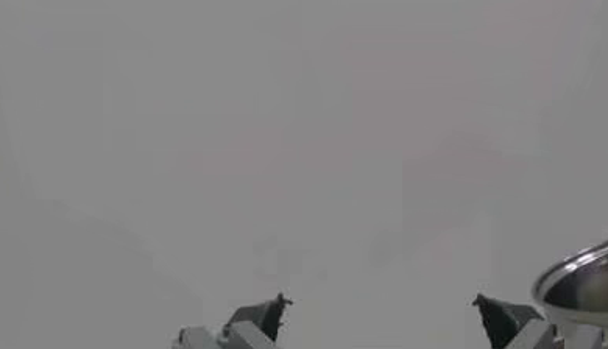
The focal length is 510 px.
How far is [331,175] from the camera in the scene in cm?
63.1

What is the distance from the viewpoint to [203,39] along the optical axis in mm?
647

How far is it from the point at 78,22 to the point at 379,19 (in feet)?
1.20

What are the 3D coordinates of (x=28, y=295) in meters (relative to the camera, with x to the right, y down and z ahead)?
(-0.325, 0.144, 0.638)

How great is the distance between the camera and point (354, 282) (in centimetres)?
62.2

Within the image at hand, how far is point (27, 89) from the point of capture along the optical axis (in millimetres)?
649

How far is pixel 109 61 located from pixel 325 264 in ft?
1.18

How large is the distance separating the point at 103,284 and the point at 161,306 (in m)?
0.07

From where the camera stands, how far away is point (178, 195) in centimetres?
63.7

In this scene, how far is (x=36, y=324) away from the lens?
0.64 metres

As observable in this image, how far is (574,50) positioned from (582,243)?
0.805 ft

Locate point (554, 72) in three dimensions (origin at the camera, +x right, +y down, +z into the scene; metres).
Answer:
(0.318, -0.130, 0.625)

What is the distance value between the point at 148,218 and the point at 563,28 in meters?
0.57

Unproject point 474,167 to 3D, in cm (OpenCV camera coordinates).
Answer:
(21.3, -0.9, 62.3)

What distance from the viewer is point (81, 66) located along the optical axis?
64.9 centimetres

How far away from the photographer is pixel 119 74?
0.65 metres

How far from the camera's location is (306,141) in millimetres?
635

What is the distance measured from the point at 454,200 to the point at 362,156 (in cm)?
12.6
